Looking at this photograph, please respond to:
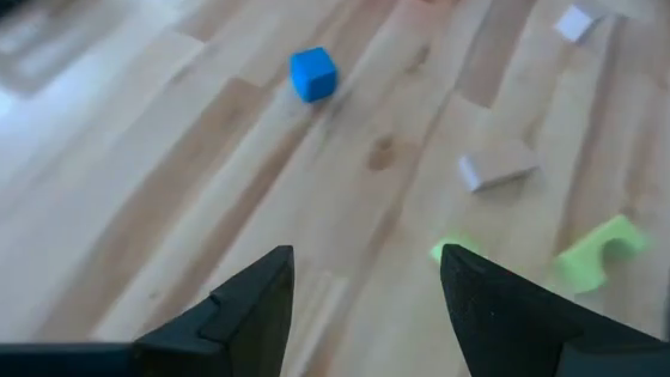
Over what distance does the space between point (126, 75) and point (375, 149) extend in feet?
0.748

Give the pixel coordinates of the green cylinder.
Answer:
(437, 251)

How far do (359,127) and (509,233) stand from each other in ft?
0.499

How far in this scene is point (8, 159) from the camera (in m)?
0.298

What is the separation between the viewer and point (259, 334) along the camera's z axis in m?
0.072

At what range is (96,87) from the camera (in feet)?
1.096

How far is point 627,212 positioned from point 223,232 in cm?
33.8

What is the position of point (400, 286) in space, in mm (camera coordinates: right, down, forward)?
(48, 72, 282)

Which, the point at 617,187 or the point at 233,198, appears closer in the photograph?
the point at 233,198

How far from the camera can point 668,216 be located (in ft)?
1.083

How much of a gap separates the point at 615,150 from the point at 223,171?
0.354 m

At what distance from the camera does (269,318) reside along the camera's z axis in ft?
0.258

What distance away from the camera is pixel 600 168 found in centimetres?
34.6

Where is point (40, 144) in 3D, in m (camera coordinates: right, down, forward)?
(-0.233, -0.035, 0.306)

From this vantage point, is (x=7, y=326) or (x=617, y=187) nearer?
(x=7, y=326)

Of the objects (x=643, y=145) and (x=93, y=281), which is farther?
(x=643, y=145)

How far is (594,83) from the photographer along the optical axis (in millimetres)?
393

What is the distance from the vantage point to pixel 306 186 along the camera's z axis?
0.311 m
